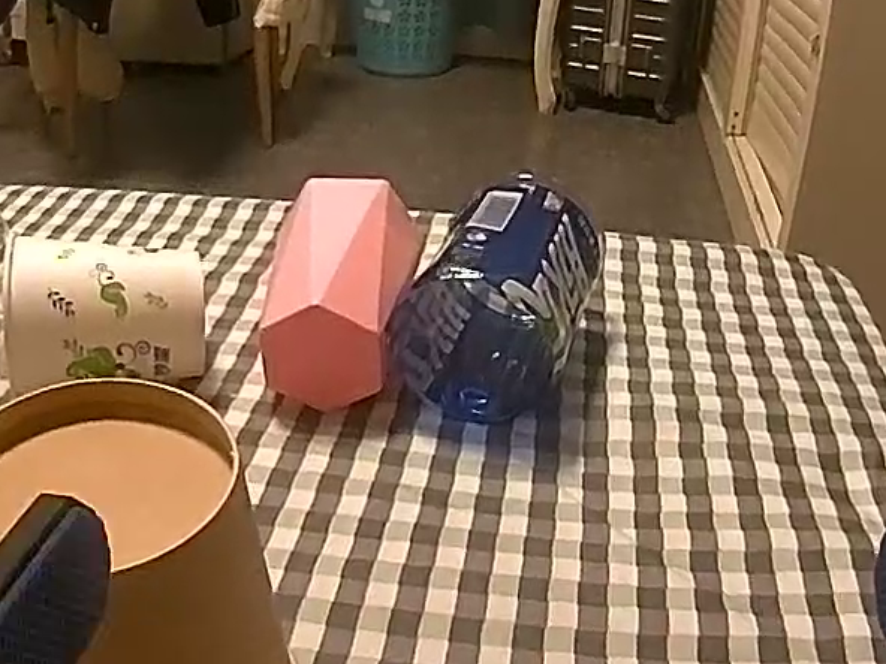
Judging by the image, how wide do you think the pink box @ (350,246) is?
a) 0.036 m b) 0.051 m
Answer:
b
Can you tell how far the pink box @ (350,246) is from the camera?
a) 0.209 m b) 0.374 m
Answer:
b
